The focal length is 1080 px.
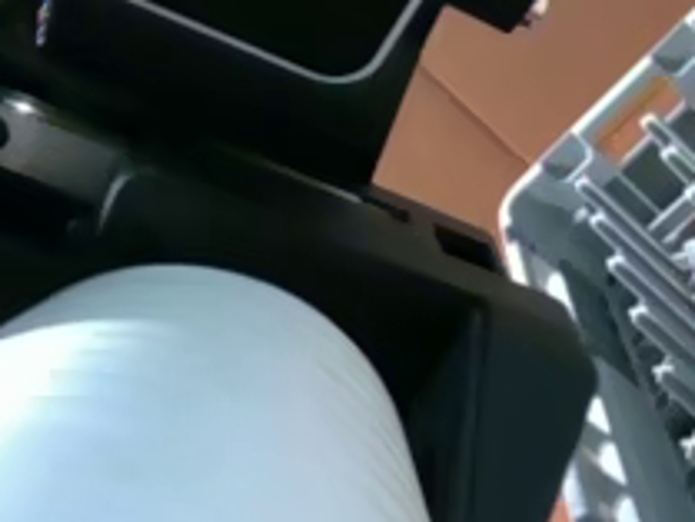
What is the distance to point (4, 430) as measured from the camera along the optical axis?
7.9 centimetres

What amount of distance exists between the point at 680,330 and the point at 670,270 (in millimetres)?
53

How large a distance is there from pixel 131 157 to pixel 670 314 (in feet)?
1.550

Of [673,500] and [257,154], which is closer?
[257,154]

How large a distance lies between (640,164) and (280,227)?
54.4 cm

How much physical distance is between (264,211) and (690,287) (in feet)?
1.622

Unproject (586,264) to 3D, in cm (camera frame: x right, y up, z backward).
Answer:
(14.3, -0.2, -63.1)

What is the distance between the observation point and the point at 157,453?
0.080 m

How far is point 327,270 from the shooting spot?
0.482 feet

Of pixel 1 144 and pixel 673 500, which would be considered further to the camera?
pixel 673 500

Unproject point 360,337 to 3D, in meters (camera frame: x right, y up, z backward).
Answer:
(0.002, -0.011, -0.150)

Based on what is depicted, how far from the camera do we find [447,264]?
0.155 m

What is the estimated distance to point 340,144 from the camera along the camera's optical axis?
0.151 metres

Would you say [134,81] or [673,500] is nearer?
[134,81]

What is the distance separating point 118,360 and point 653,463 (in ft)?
1.493

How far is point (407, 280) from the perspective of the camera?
14.9 centimetres

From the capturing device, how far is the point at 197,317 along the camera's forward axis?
11.4cm

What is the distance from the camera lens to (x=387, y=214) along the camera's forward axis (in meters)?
0.160

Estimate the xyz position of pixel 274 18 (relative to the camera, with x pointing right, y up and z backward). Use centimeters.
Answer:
(-0.8, 2.9, -13.3)

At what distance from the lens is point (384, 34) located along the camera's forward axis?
0.444ft
